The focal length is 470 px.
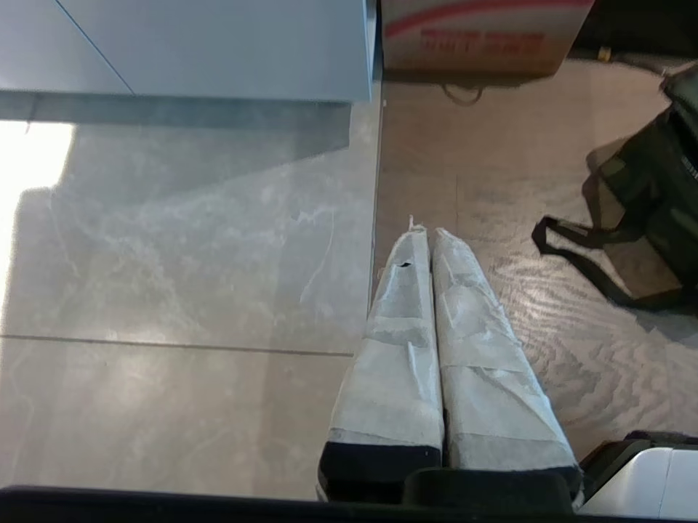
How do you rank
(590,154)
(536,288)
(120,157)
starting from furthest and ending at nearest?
(120,157) > (590,154) > (536,288)

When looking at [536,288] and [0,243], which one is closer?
[536,288]

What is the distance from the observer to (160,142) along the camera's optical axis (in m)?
0.814

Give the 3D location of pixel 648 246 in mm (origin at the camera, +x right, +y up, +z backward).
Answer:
(464, 23, -688)

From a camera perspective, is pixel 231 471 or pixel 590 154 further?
pixel 590 154

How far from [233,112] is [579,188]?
59.1 centimetres

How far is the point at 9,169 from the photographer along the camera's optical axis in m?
0.824

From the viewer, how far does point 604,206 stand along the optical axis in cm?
71.6

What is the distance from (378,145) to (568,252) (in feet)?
1.146

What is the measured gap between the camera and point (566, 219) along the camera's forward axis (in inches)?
28.16

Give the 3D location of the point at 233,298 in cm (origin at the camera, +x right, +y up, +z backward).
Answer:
(-17.1, -5.5, -71.6)

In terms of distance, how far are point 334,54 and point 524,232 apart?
1.256 feet

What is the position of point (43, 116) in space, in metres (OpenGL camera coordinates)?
(-0.524, 0.250, -0.852)

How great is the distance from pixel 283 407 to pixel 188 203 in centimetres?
35.7

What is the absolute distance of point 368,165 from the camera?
2.532 feet

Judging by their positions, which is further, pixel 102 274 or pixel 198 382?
pixel 102 274

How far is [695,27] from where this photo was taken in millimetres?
719

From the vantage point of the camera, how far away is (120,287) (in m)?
0.737

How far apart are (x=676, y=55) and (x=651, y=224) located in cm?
36.7

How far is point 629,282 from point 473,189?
276 mm

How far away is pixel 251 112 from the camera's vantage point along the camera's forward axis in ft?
2.692

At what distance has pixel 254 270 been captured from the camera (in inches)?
28.65

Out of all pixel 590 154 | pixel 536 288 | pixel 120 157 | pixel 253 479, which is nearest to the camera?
pixel 253 479
